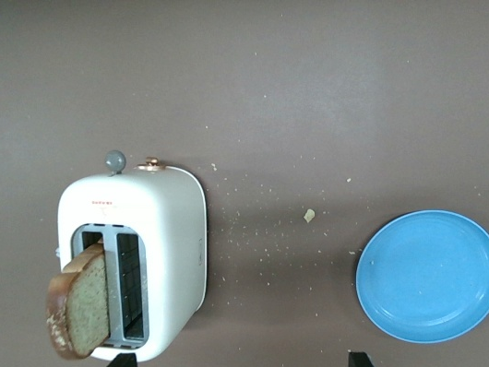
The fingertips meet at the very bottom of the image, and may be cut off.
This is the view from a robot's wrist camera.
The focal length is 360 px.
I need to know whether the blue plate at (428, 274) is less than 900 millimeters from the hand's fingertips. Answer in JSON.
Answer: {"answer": true}
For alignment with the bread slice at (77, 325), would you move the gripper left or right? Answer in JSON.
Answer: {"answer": "left"}
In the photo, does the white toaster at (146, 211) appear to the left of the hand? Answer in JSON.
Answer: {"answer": true}
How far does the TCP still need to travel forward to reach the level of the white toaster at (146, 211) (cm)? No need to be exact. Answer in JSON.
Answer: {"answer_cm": 22}
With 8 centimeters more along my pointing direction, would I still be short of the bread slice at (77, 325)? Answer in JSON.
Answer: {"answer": true}
